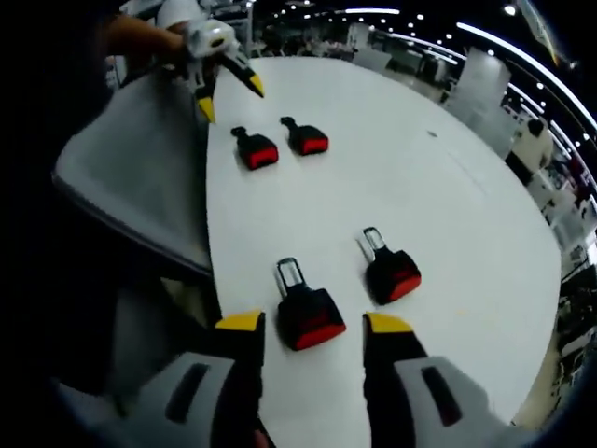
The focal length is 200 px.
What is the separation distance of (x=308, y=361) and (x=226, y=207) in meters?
0.200

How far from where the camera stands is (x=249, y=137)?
0.961 ft

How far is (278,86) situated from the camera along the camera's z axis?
22.29 inches

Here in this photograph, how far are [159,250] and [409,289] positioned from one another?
0.825 ft

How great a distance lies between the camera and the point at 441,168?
36.3 cm

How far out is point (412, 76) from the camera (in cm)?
344.6

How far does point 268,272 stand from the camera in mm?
197

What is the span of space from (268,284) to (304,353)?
0.251ft

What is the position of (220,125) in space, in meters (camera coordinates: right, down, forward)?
(-0.186, -0.229, 0.366)

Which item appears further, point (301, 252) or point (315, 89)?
point (315, 89)

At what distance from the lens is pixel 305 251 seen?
214mm

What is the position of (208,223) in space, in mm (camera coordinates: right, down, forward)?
(-118, -7, 222)

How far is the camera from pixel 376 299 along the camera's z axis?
189mm

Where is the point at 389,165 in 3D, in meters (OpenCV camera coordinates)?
(0.156, -0.117, 0.329)

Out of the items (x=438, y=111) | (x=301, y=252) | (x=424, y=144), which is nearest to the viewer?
(x=301, y=252)

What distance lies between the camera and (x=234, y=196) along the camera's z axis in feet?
0.819

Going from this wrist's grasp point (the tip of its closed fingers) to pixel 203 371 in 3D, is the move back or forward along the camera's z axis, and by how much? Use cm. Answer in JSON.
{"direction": "back", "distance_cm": 7.3}

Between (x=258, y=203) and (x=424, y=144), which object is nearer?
(x=258, y=203)

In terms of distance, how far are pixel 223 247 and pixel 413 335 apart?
0.197 metres

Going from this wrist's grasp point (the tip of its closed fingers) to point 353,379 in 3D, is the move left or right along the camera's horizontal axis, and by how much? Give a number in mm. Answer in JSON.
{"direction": "right", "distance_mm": 41}

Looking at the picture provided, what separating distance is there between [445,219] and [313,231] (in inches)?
8.93

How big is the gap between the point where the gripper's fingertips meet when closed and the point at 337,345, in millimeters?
64

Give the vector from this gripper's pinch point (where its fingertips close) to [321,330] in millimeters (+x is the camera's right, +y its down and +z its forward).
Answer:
(9, 19, 16)

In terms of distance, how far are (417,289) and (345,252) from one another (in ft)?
0.327

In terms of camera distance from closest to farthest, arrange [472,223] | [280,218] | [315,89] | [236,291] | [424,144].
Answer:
[236,291], [280,218], [472,223], [424,144], [315,89]

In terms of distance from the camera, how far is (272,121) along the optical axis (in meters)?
0.383

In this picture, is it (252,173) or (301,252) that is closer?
(301,252)
